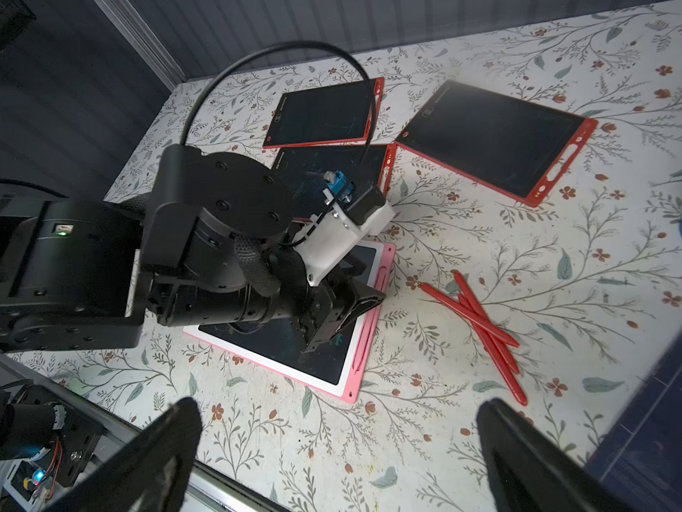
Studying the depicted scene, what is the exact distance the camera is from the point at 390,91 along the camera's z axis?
50.9 centimetres

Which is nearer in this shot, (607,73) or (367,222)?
(367,222)

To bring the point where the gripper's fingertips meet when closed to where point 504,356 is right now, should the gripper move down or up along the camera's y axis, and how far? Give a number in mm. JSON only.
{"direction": "down", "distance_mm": 45}

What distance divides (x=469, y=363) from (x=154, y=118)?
3.089 feet

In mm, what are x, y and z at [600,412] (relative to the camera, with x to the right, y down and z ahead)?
(228, 128, 250)

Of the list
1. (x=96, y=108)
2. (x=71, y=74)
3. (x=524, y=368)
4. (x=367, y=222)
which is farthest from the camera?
(x=96, y=108)

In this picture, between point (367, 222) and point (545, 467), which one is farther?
point (367, 222)

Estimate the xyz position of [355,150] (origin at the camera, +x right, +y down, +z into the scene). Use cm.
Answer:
(2.3, -16.2, 47.2)

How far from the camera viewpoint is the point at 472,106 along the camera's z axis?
1.419ft

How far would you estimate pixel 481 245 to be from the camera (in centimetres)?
34.4

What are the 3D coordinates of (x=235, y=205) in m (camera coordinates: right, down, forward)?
(-0.056, -0.025, 0.153)

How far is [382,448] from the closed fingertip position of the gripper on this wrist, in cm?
23.9

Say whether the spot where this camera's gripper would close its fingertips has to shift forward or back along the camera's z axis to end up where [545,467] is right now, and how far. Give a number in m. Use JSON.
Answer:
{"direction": "back", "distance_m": 0.029}

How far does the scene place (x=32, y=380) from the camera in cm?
48.2

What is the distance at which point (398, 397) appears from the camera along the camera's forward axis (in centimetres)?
30.6

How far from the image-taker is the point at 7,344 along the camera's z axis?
6.31 inches

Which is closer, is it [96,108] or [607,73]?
[607,73]

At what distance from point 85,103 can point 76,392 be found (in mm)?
594

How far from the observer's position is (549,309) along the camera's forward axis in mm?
295

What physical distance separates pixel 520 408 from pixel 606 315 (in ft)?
0.399

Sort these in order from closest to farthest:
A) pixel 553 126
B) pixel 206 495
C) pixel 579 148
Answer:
pixel 206 495 → pixel 579 148 → pixel 553 126

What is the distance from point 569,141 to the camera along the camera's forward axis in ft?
1.182

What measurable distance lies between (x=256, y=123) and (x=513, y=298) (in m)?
0.555

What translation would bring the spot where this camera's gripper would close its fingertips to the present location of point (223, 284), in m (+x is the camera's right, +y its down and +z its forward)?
(-0.076, -0.032, 0.087)

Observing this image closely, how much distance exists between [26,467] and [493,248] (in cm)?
66.8

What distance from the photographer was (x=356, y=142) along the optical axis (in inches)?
18.93

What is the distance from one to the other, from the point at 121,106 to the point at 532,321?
964 mm
